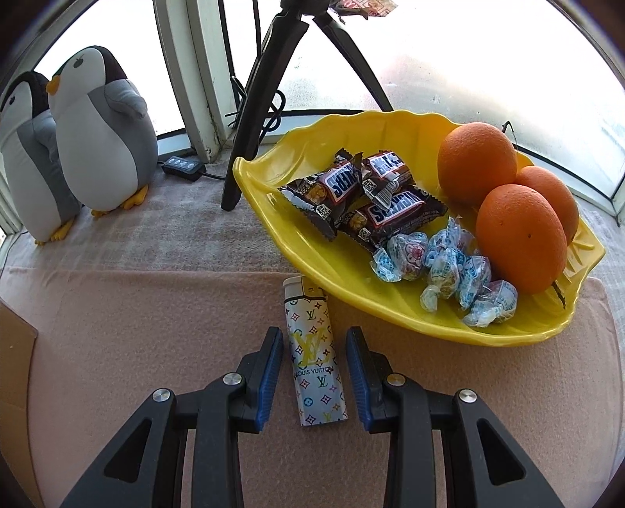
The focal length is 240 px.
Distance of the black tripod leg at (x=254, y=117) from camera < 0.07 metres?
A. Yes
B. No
B
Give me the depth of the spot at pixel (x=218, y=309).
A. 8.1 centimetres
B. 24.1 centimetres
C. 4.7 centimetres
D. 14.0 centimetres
D
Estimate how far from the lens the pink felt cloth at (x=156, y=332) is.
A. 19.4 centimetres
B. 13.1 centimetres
B
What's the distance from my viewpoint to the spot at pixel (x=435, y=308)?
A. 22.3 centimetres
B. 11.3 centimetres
B
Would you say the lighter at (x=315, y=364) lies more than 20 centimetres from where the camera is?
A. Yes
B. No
B
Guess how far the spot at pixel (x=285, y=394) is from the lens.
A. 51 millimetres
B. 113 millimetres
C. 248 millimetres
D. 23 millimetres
B
